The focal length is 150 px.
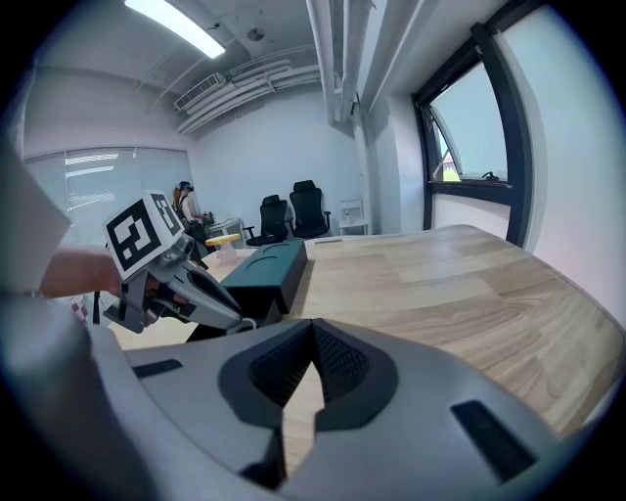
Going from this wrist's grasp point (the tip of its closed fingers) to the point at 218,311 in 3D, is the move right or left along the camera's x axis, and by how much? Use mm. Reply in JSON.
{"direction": "left", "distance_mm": 106}

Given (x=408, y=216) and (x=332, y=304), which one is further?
(x=408, y=216)

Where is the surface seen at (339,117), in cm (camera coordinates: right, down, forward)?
(38.5, -192.0, 177.1)

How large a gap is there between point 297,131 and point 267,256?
8.212ft

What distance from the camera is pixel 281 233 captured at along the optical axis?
2193 mm

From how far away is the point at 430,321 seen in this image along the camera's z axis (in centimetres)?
18.3

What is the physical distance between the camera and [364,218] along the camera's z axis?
2.13 metres

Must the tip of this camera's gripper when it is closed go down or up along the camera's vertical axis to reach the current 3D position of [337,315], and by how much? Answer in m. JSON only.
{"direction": "down", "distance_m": 0.067}

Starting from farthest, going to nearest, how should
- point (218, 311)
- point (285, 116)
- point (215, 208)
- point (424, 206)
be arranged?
point (215, 208)
point (285, 116)
point (424, 206)
point (218, 311)

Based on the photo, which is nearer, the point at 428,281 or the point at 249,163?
the point at 428,281

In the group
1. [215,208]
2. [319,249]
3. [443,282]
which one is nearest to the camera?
[443,282]

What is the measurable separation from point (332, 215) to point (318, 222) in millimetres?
287

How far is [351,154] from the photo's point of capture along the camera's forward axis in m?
2.07

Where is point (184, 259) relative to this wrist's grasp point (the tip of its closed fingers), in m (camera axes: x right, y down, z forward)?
(-0.168, -0.036, 0.056)

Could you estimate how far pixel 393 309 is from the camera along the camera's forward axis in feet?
0.75

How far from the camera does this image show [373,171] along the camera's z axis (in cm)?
192.3

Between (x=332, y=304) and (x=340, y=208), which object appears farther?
(x=340, y=208)

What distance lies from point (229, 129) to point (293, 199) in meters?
1.87

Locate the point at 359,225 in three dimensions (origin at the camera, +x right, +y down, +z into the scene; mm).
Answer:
(638, -304, 2014)

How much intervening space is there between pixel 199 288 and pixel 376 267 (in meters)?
0.37

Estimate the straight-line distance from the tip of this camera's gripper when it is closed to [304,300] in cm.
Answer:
20.0

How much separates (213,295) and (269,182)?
254.5cm

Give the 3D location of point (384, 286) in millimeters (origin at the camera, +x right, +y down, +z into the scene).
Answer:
(151, 83, 292)

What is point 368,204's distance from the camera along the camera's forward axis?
1.93 m

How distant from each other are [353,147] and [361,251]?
7.460 feet

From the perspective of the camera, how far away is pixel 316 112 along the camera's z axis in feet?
6.16

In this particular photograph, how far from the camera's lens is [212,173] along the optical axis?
7.804ft
